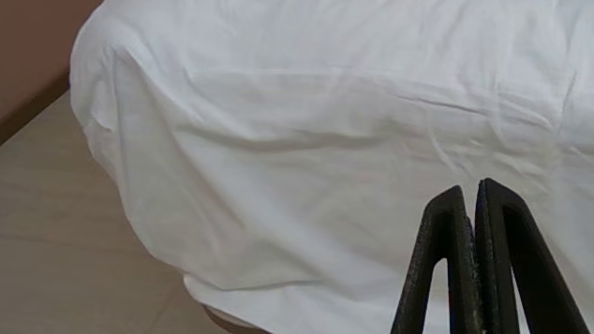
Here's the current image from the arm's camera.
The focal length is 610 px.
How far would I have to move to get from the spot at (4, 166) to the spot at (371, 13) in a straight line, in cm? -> 110.0 centimetres
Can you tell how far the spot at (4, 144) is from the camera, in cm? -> 142.8 centimetres
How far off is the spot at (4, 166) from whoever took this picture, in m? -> 1.361 metres
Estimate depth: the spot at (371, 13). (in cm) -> 46.5 centimetres
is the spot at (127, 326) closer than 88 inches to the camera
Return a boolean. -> true
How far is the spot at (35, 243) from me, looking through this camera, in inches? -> 45.7 inches
